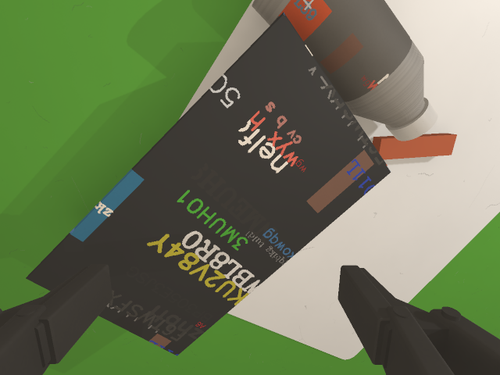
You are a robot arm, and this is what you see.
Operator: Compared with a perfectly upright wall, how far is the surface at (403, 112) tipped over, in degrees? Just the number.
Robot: 53
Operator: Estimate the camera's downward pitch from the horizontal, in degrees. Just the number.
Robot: 68
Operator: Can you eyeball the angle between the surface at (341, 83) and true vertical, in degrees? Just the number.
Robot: 25
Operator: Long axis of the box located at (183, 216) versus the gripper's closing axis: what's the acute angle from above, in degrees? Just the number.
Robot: 43
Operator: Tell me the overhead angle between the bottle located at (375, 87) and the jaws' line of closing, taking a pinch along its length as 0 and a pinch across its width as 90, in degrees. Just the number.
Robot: 39
